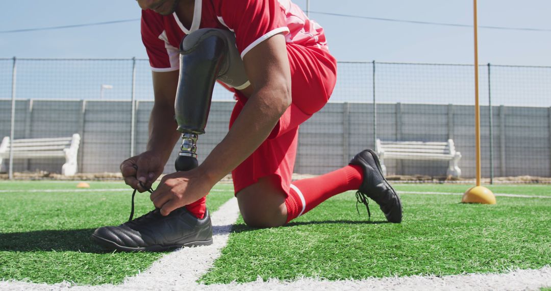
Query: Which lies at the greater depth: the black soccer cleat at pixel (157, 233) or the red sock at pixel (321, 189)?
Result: the red sock
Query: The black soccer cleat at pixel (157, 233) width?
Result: 0.10 m
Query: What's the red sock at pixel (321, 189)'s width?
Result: 0.09 m
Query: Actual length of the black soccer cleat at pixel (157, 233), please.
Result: 0.30 m
